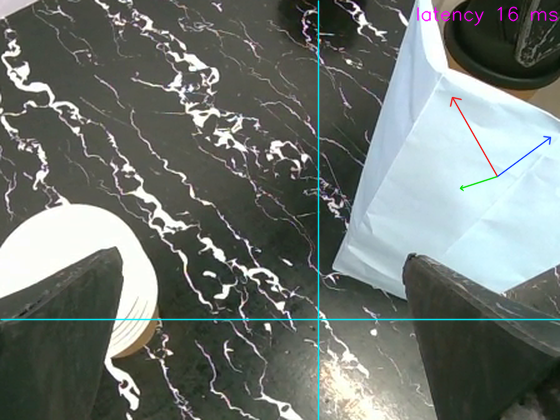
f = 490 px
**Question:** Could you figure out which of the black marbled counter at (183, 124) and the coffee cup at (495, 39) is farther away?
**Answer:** The black marbled counter

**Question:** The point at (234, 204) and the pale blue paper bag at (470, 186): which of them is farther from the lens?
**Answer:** The point at (234, 204)

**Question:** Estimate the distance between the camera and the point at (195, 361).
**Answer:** 15.7 inches

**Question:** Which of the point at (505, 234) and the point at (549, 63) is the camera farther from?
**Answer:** The point at (549, 63)

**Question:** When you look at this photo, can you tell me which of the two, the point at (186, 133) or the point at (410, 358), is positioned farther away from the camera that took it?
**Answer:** The point at (186, 133)

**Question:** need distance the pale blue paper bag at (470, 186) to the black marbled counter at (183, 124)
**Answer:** 12.6 inches

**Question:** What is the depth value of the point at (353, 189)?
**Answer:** 18.5 inches

